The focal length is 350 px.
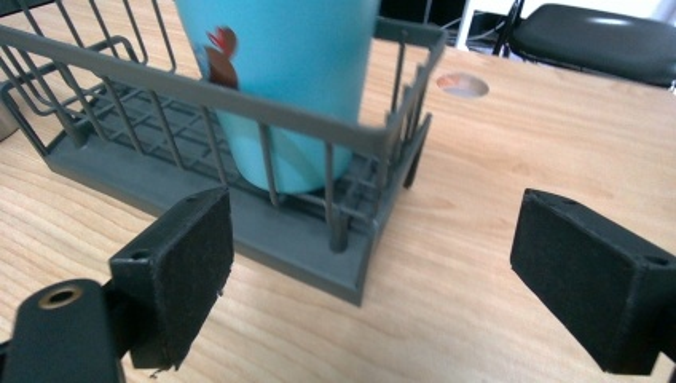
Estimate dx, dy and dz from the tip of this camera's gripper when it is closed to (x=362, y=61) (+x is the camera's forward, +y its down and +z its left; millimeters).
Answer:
(20, -58, -1)

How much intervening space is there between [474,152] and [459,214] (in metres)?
0.069

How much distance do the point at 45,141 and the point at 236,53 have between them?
0.798 feet

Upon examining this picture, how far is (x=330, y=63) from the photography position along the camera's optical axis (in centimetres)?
11.7

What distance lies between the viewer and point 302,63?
0.370 feet

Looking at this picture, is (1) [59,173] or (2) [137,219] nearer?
(2) [137,219]

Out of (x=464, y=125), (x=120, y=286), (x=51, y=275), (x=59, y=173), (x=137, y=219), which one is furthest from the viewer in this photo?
(x=464, y=125)

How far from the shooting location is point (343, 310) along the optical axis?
6.71 inches

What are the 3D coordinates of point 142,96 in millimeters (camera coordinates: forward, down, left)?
(251, -70, 141)

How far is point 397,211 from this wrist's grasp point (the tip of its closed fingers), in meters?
0.109

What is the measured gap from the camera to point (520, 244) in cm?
8.7

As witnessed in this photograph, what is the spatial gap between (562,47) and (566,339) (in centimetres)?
89.1

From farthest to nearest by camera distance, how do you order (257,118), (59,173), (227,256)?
1. (59,173)
2. (257,118)
3. (227,256)

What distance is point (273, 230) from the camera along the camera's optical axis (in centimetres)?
18.2

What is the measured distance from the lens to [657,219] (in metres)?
0.216

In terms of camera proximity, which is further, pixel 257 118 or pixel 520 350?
pixel 520 350

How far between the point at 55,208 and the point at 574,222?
26.5 centimetres

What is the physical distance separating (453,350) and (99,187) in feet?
0.739

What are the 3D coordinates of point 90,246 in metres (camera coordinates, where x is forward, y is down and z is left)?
(0.194, 0.031, 0.139)

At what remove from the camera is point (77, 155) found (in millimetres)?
224

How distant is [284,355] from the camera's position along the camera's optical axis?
6.09 inches

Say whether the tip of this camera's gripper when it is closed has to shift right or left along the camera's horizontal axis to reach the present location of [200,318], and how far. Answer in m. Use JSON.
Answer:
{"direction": "left", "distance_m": 0.039}

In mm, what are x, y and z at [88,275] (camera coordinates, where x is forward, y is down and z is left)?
(180, 44, 130)

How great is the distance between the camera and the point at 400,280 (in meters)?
0.183

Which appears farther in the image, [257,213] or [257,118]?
[257,213]

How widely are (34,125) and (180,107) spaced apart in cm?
13.8

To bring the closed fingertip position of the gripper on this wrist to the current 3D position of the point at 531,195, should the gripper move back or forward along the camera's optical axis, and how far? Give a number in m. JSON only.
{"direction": "back", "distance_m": 0.030}
